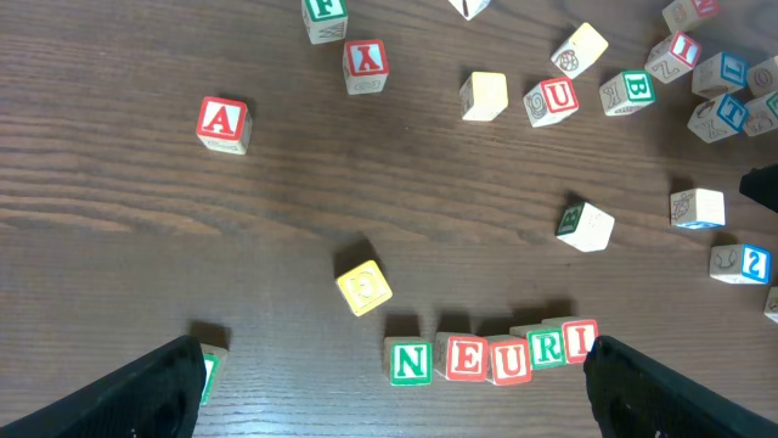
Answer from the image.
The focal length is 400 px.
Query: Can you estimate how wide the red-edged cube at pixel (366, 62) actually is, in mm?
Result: 34
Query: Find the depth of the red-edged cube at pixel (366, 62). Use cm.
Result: 30.6
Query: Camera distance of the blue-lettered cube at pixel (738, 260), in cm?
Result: 34.7
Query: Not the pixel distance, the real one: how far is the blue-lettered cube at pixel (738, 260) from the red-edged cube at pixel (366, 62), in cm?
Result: 36.6
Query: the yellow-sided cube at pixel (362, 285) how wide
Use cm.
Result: 3.1
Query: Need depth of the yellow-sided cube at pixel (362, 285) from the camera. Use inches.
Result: 11.0
